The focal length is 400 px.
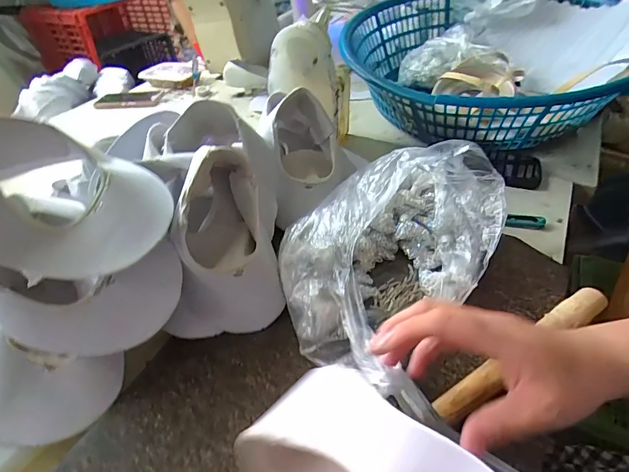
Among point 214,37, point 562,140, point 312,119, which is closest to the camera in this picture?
point 312,119

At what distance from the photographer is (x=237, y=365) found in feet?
1.245

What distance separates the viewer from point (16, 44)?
62.99 inches

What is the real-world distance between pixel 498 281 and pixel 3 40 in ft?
6.624

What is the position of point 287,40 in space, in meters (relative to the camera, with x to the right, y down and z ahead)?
(-0.037, -0.271, 0.547)

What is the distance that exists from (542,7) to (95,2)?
5.238 ft

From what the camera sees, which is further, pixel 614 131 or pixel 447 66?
pixel 614 131

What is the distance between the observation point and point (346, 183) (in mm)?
481

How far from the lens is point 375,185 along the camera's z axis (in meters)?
0.437

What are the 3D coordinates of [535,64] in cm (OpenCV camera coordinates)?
(40.7, -31.5, 73.6)

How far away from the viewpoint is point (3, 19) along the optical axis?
152.4cm

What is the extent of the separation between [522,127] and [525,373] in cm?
47.4

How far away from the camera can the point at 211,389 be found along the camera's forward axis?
1.186ft

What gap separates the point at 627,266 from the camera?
0.827 m

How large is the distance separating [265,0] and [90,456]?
3.278ft

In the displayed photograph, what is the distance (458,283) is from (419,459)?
27.3cm

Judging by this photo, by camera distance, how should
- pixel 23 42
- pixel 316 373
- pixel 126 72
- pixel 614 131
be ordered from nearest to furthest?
pixel 316 373
pixel 126 72
pixel 614 131
pixel 23 42

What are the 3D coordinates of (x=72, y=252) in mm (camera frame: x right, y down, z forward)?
(-207, 14, 333)

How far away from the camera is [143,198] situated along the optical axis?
0.365 m

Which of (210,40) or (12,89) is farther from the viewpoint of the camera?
(12,89)

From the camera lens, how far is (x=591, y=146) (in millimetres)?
635

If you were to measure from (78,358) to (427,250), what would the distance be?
1.233ft

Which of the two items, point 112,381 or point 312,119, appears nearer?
point 112,381
